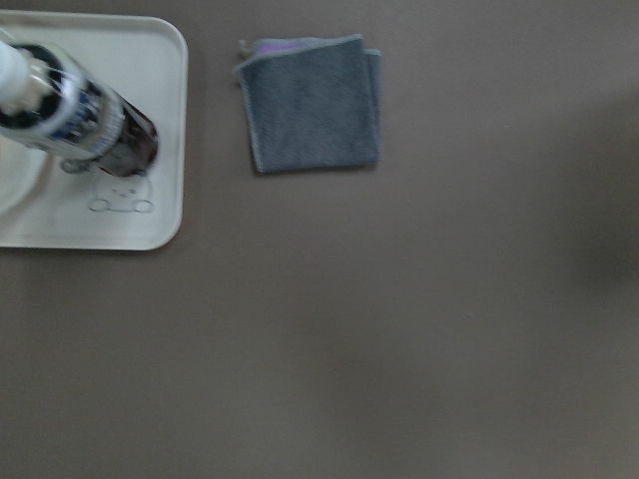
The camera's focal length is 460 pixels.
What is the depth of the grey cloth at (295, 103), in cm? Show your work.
Real span ≈ 12.8 cm
Edges: (245, 106), (377, 100)
Apparent span = √((377 - 245)² + (106 - 100)²) = 132 px
Depth = focal length × real span / apparent span = 460 × 12.8 / 132 = 44.6 cm
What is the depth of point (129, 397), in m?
0.444
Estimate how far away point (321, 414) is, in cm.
45.7
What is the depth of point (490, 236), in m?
0.468
